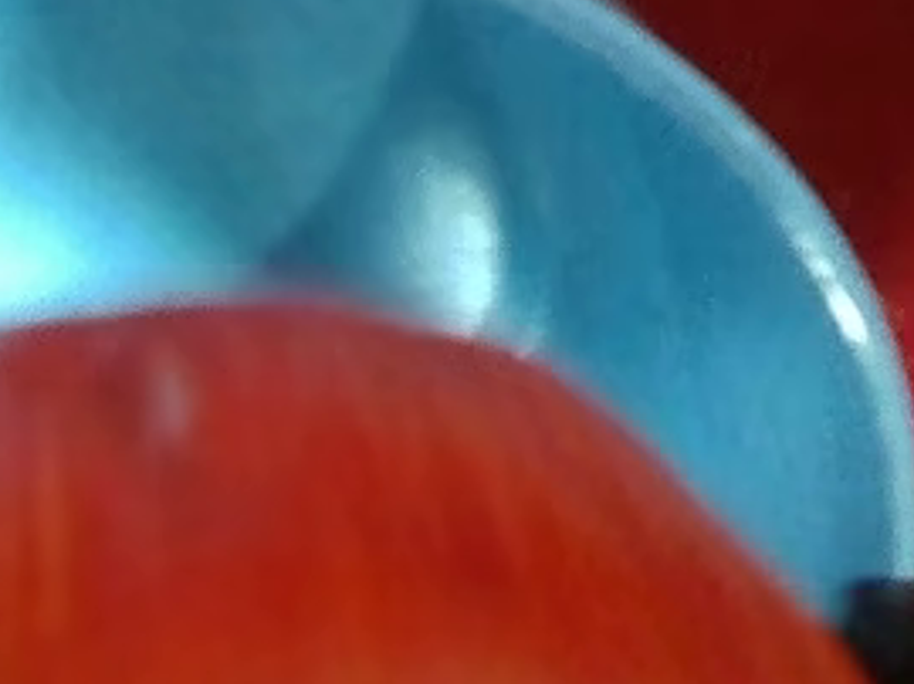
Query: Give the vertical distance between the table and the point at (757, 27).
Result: It's 0.0 centimeters up.
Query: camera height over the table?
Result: The camera is at 15.4 centimeters.
